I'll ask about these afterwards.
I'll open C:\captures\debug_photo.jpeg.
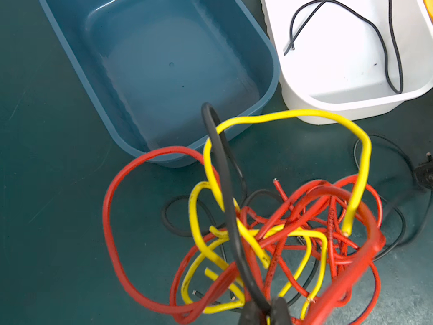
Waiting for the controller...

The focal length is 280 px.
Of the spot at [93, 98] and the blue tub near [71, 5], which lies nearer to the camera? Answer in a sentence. I'd say the spot at [93, 98].
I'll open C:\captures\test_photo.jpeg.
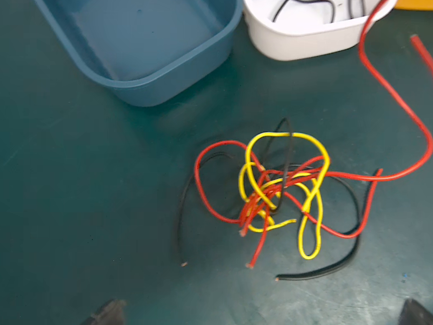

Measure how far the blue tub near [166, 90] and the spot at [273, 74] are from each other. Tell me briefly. 4.8 in or so.
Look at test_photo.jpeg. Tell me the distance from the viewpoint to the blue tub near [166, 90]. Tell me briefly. 11.2 in, roughly.
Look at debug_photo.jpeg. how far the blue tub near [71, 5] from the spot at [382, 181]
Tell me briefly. 15.2 in or so.
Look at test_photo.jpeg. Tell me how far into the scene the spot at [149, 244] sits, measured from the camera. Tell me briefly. 11.1 in.
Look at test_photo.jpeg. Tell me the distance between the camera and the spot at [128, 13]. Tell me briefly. Roughly 13.6 in.
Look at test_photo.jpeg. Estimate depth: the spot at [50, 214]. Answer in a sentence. It's 11.7 in away.
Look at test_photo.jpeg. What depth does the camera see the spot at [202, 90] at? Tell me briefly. Roughly 12.6 in from the viewpoint.
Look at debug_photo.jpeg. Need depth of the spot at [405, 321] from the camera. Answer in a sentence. I'd estimate 9.7 in.
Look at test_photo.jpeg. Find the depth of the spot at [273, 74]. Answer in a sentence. The depth is 12.5 in.
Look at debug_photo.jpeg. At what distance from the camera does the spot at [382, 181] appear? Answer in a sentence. Its depth is about 11.1 in.
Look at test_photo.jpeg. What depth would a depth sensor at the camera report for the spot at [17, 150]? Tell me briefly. 12.4 in, roughly.
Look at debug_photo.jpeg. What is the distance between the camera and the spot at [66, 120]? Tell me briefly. About 13.2 in from the camera.
